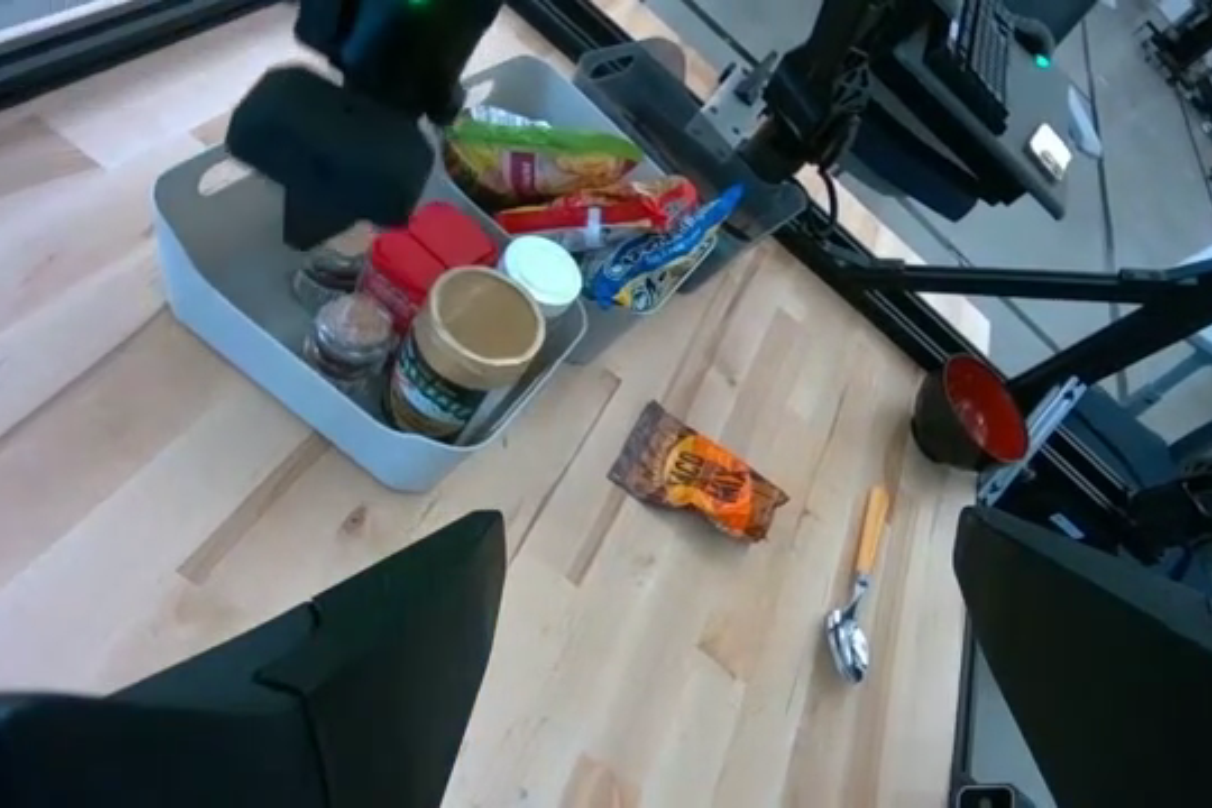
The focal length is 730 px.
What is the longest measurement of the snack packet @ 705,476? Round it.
5 in
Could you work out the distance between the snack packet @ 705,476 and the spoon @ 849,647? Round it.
6 in
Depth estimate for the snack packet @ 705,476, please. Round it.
20 in
